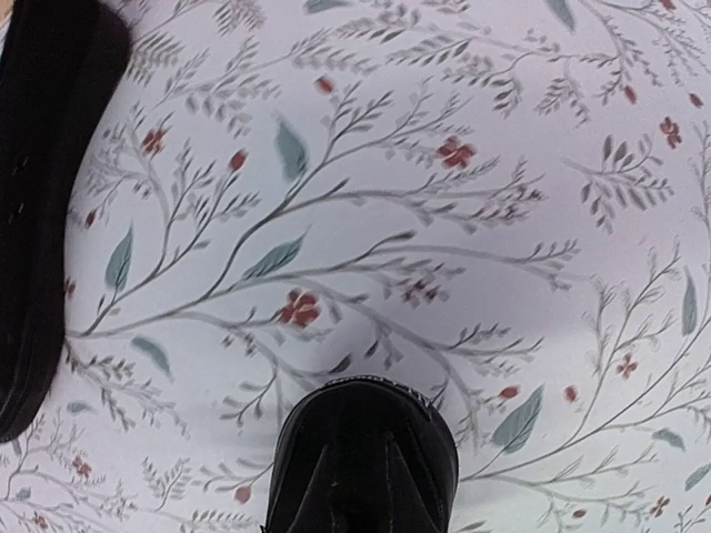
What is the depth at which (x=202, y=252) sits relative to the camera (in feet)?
0.500

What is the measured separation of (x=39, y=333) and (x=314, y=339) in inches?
5.38

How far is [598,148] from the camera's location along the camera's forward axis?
0.474 ft

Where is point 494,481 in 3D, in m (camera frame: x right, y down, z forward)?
(0.061, 0.097, 0.143)

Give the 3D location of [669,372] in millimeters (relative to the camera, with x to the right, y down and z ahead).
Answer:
(155, 54, 139)

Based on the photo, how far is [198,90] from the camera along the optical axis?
0.155 m

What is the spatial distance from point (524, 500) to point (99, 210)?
0.812ft

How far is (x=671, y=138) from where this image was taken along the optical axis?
0.142m

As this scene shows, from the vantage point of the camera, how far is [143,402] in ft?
0.499

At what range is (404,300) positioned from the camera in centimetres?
14.7

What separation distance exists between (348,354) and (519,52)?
0.157 metres

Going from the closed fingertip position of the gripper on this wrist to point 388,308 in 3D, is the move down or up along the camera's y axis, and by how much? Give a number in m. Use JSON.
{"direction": "up", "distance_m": 0.035}

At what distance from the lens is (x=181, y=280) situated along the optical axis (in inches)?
6.01

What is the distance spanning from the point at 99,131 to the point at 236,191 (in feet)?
0.303

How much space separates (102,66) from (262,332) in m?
0.157

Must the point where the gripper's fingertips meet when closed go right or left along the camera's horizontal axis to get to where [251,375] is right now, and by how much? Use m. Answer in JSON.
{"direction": "left", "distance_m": 0.046}

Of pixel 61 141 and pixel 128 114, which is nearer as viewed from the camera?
pixel 61 141

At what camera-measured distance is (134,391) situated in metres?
0.153

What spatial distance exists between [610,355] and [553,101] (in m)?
0.118

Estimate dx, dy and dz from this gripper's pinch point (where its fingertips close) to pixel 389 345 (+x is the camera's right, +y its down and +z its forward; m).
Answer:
(0.011, -0.020, 0.054)

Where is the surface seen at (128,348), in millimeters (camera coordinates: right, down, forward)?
(-108, 39, 153)

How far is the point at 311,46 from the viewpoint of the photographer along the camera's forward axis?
15.3cm

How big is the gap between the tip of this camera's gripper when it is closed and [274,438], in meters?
0.070
